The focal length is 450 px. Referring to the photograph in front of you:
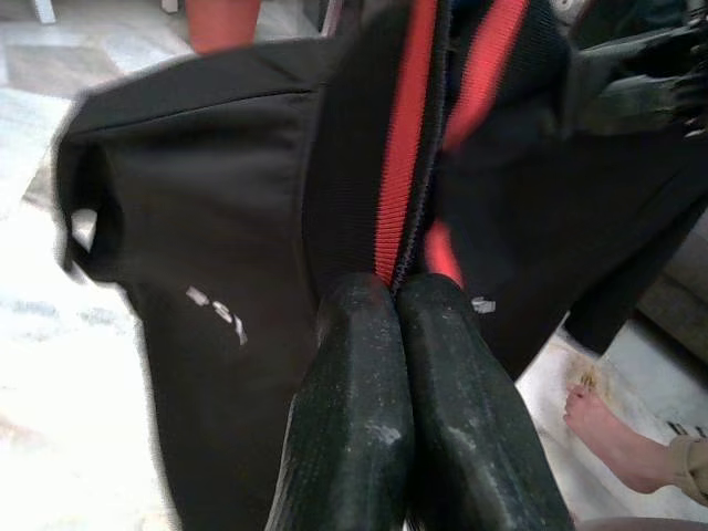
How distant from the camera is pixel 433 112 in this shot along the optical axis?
0.282 ft

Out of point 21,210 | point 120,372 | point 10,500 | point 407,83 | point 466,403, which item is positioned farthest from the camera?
point 21,210

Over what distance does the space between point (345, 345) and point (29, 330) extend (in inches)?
34.38

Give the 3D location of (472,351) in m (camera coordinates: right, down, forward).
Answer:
(0.017, 0.013, 0.066)

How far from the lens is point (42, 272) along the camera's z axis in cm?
80.1

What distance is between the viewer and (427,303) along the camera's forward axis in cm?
7.6

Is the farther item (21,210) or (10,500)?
(21,210)

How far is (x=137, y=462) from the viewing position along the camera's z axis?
26.51 inches

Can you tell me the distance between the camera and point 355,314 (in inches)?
2.83

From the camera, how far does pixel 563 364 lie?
3.569 feet

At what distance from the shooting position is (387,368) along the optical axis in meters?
0.062

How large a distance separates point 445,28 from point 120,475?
776 millimetres

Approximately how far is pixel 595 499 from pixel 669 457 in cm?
21.4

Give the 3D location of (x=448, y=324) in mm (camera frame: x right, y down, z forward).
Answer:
(14, 10, 70)

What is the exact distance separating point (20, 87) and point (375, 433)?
4.495 ft

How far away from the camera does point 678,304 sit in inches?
33.40

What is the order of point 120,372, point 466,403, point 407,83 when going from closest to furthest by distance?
point 466,403, point 407,83, point 120,372

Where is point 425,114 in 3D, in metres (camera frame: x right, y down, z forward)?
(0.013, -0.029, 0.087)

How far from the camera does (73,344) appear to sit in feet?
2.435

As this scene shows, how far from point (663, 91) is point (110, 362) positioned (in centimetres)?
81.9

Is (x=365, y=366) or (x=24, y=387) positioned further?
(x=24, y=387)

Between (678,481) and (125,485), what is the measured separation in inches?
34.80

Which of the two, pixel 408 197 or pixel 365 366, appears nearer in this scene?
pixel 365 366
